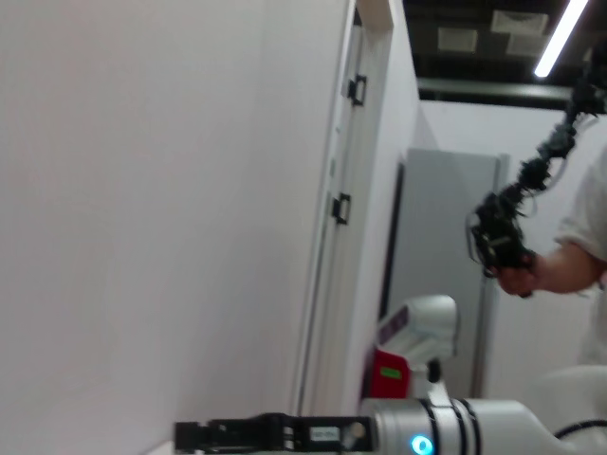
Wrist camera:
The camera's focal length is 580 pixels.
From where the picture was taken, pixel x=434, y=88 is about 3913 mm away.
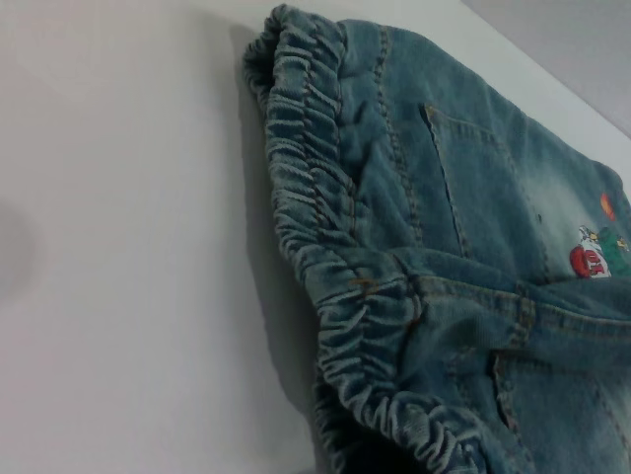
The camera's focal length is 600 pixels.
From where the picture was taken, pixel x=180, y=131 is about 244 mm away.
